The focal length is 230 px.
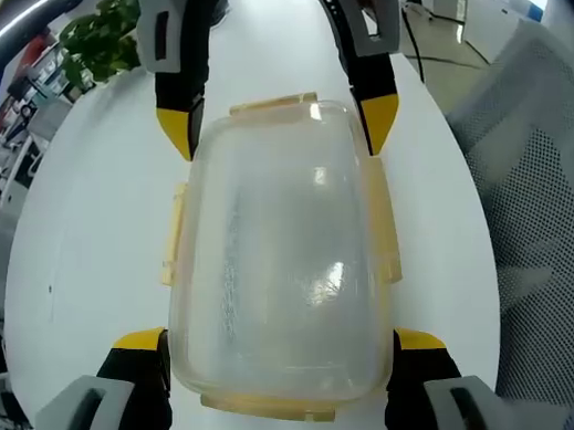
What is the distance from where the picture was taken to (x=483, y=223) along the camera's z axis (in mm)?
148

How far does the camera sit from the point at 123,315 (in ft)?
0.633

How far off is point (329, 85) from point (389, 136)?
0.349 ft

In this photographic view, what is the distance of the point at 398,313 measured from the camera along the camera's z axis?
5.63 inches

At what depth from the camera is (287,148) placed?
16.7 centimetres

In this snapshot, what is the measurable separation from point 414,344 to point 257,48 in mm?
455

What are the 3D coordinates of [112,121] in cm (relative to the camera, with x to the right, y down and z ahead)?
(-40.0, -21.9, 39.3)

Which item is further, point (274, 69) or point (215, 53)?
point (215, 53)

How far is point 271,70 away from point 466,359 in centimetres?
40.0

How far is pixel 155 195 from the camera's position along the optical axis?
245 millimetres

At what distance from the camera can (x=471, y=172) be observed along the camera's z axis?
19.1cm

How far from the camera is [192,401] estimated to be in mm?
143

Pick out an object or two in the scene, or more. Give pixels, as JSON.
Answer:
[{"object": "grey mesh office chair", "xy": [561, 231]}, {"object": "white table", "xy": [85, 242]}, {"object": "clear plastic food container", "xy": [279, 253]}, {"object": "green plant", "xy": [96, 43]}]

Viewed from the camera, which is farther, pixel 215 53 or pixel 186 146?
pixel 215 53

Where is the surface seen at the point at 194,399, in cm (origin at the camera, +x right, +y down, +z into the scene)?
(-8.2, 15.9, 14.4)

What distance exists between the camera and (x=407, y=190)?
0.583ft

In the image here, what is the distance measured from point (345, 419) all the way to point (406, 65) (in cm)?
39.8

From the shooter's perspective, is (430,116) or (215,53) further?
(215,53)
